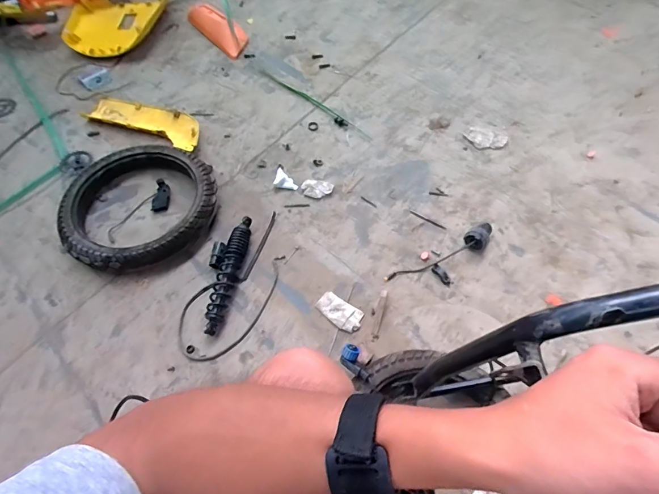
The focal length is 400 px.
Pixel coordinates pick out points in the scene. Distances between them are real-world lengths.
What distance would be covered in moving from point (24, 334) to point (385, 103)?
1.058 meters

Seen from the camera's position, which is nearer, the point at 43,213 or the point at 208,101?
the point at 43,213

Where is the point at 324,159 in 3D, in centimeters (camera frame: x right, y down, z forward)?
(-1.3, -23.6, 108.1)

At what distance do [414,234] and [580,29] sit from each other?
1042 millimetres

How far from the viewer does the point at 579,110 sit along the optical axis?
1.170 metres

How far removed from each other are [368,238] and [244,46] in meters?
0.802

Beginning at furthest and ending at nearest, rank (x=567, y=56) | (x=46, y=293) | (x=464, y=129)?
(x=567, y=56), (x=464, y=129), (x=46, y=293)

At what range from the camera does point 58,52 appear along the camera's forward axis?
1.147 metres

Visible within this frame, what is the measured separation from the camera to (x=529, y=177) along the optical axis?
104.5 centimetres

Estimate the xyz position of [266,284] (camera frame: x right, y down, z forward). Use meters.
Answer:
(-0.139, 0.084, 0.891)

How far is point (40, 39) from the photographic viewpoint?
1.179 metres

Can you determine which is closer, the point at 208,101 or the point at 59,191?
the point at 59,191

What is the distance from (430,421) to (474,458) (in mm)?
27

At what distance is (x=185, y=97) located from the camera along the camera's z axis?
1.195 meters

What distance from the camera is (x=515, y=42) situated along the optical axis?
1332 mm

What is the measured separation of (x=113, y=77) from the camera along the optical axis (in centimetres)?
116.0

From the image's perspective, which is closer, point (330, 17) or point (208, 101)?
point (208, 101)

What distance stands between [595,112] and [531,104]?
0.177 m

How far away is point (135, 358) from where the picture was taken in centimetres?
79.2

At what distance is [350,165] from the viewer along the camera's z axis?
1071 mm

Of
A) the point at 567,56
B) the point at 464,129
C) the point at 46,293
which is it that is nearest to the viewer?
the point at 46,293

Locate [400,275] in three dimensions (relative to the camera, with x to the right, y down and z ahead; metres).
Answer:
(0.160, 0.065, 0.912)

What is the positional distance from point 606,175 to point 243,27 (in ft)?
3.863
